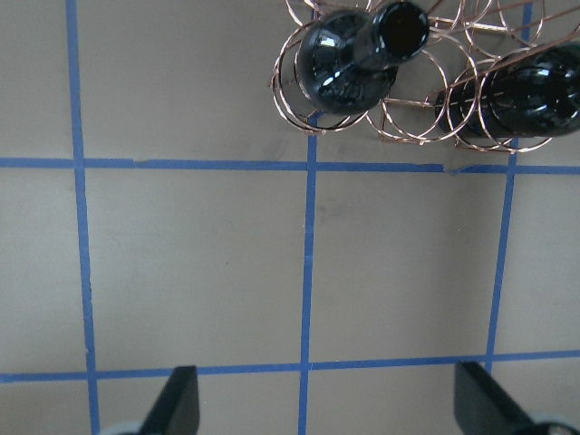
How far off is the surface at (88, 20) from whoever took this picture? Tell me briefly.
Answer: That's 40.8 centimetres.
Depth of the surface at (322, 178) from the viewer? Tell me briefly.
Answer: The depth is 46.3 centimetres.
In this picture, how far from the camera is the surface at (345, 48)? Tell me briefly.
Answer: The depth is 26.3 centimetres.
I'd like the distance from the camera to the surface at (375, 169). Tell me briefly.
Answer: It's roughly 46.7 centimetres from the lens.
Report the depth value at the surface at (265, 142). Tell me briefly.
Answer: About 44.9 centimetres from the camera.
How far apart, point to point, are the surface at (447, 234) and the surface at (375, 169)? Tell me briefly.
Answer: Roughly 11.8 centimetres.
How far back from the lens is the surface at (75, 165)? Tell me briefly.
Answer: Approximately 43.1 centimetres.
